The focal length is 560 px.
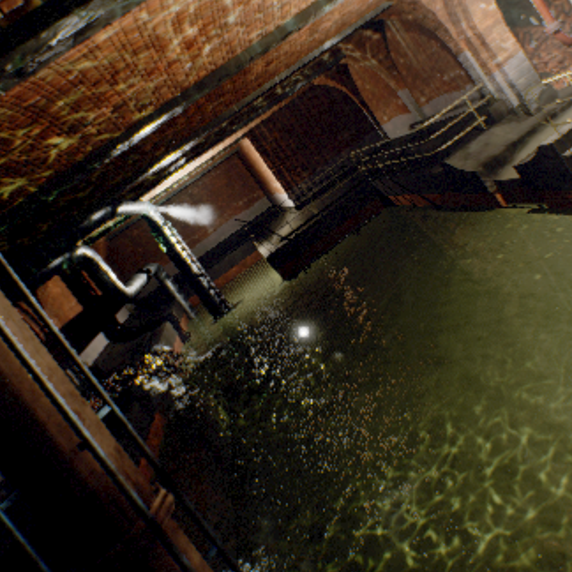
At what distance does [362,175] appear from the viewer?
75.4 feet

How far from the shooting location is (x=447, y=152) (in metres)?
15.8

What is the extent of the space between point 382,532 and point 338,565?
119cm

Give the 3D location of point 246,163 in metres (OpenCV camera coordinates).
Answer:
(-2.18, -6.90, 30.71)

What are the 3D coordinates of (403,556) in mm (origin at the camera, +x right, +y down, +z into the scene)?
(2413, 5414, 12433)

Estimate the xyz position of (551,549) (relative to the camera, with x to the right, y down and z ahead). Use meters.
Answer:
(4.46, 4.32, 10.14)

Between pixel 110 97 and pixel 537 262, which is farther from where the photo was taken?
pixel 537 262

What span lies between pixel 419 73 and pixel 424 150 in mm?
2607

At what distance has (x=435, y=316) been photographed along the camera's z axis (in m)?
20.3

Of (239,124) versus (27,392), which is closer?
(27,392)

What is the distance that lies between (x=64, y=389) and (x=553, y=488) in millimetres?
9380

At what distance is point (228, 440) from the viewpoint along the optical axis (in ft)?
67.1

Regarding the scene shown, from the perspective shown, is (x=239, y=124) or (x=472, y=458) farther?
(x=239, y=124)

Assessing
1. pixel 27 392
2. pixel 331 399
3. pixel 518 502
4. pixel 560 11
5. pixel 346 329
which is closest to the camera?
pixel 27 392

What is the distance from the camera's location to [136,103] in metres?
7.75

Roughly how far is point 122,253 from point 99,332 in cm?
1098

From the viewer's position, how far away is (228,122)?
1738cm

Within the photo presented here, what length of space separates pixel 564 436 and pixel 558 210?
15.2 ft

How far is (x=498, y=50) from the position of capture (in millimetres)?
13177

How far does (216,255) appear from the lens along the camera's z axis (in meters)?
32.9

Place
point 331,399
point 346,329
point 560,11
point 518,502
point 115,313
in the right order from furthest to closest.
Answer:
point 115,313
point 346,329
point 331,399
point 560,11
point 518,502

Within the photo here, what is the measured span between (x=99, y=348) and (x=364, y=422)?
10175 mm

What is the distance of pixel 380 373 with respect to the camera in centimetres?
1984
